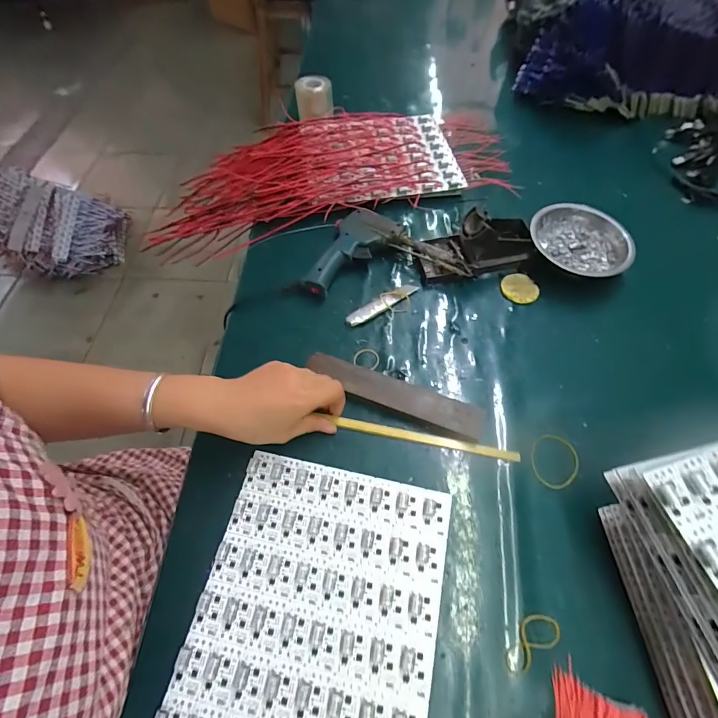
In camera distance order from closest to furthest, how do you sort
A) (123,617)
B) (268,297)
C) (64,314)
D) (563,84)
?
(123,617)
(268,297)
(563,84)
(64,314)

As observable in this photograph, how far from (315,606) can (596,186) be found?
714 millimetres

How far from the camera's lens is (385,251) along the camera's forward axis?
544 millimetres

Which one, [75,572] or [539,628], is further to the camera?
[539,628]

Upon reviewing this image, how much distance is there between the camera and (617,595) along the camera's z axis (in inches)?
13.61

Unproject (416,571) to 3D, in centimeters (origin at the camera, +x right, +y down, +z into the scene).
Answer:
(5.2, 19.2, 35.4)

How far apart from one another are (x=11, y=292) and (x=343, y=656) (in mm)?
1945

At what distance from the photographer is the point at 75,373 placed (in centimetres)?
37.7

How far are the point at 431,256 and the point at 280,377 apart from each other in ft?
0.919

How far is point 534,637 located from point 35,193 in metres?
1.940

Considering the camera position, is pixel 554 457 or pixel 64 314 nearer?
pixel 554 457

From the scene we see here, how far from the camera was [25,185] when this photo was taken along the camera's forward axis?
145.2cm

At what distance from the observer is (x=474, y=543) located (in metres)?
0.367

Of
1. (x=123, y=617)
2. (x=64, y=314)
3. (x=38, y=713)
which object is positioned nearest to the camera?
(x=38, y=713)

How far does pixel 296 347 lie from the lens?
49.3 centimetres

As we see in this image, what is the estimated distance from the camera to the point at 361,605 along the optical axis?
1.118ft

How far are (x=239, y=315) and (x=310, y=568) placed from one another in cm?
31.1

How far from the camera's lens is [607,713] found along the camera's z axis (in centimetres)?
29.7

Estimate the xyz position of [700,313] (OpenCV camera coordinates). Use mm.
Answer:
(438, -58, 502)

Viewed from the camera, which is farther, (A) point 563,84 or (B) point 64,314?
(B) point 64,314

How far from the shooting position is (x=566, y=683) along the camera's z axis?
12.30 inches

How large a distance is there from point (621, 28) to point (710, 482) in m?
0.722

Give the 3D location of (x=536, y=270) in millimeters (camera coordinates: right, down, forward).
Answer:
(235, -117, 520)
